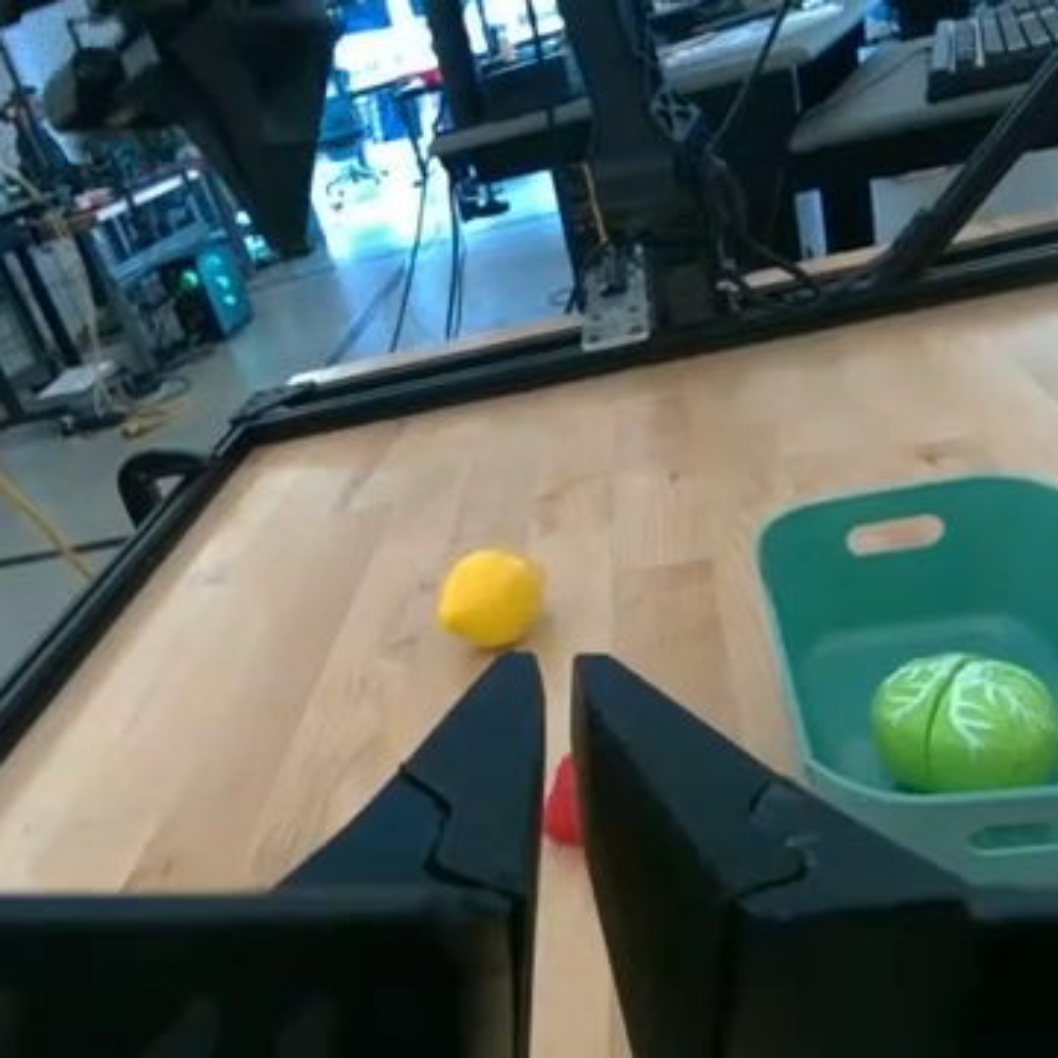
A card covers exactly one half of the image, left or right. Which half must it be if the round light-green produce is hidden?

right

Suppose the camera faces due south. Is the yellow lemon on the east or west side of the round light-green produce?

east

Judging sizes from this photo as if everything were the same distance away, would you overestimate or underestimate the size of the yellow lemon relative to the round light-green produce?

underestimate

